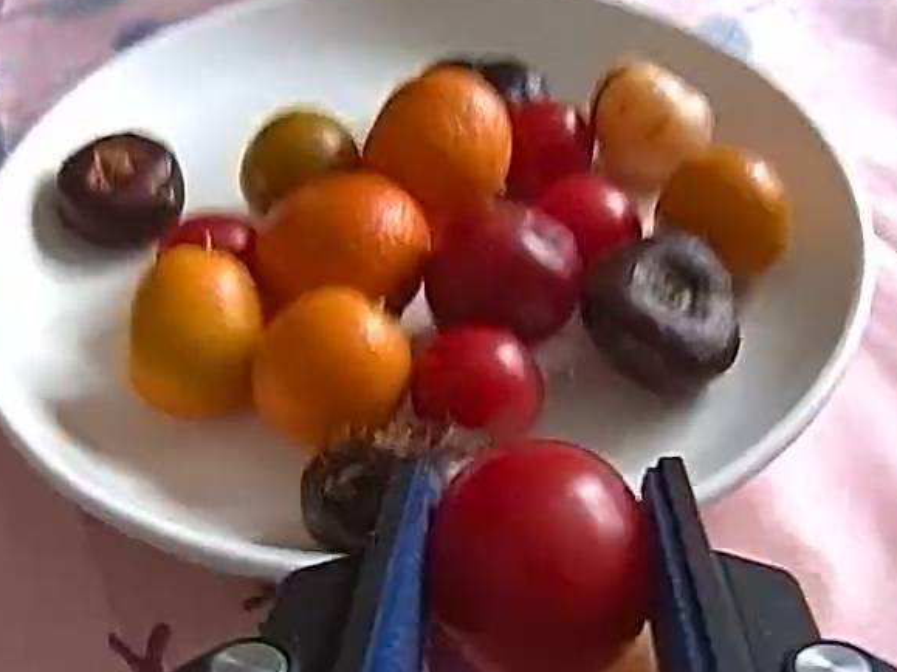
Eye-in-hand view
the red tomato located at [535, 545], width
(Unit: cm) 2.9 centimetres
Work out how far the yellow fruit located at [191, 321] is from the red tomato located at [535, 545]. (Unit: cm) 13.4 centimetres
